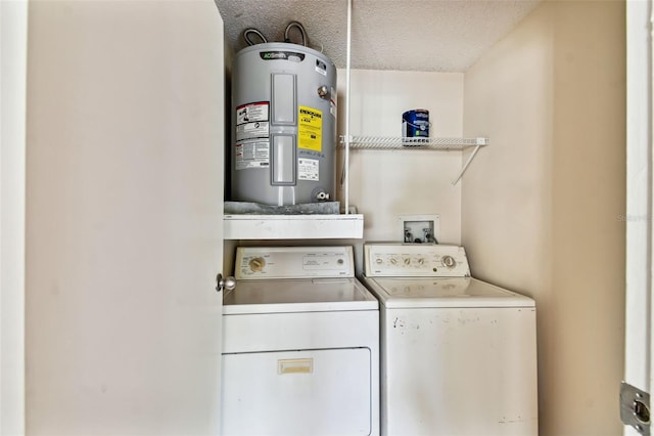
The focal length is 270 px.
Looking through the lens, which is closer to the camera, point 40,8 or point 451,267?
point 40,8

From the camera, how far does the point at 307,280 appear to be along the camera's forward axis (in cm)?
140

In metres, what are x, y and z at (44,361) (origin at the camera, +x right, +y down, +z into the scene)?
(-0.36, 0.18, 0.34)

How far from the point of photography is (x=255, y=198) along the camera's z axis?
118 cm

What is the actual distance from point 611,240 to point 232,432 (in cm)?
139

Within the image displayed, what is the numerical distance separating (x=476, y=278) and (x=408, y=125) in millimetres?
953

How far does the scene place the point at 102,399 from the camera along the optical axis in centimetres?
42

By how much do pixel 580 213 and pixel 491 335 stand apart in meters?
0.53

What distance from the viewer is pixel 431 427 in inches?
37.9

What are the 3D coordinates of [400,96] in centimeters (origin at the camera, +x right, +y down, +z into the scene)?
(48, -79, 173)

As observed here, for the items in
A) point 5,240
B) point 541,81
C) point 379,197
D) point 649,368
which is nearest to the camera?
point 5,240

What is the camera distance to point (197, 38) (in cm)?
75

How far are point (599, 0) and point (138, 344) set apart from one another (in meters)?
1.60

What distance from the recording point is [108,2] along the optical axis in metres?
0.43

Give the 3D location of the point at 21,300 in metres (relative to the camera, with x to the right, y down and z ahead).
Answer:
(-0.36, 0.10, 0.31)

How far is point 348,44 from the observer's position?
1.17 meters

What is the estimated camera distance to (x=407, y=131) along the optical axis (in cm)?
157

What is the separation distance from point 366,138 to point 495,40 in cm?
83

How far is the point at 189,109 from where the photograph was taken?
27.8 inches

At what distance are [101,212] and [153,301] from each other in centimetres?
22

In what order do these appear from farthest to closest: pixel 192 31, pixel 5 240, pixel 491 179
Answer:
pixel 491 179
pixel 192 31
pixel 5 240

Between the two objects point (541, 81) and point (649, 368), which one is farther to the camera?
point (541, 81)

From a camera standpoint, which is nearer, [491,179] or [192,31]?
[192,31]
